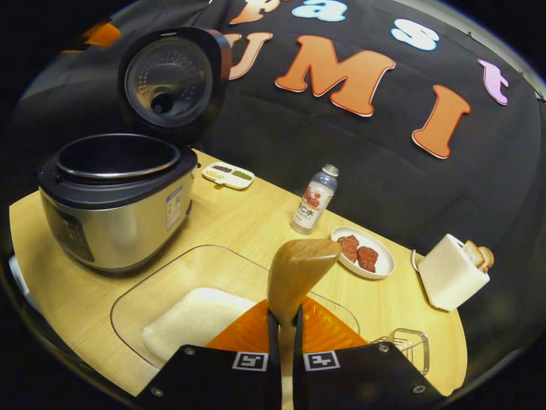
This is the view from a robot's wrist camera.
Question: I'm wondering how far the point at (401, 206) is from the point at (211, 185).
A) 16.1 in
B) 26.4 in
Answer: B

Question: I'm wondering how far the point at (300, 185) is from the point at (316, 360).
A) 14.3 in
B) 29.0 in
Answer: B

Question: I'm wondering how far the point at (447, 270) is from the point at (225, 204).
A) 24.7 in
B) 39.6 in
Answer: A

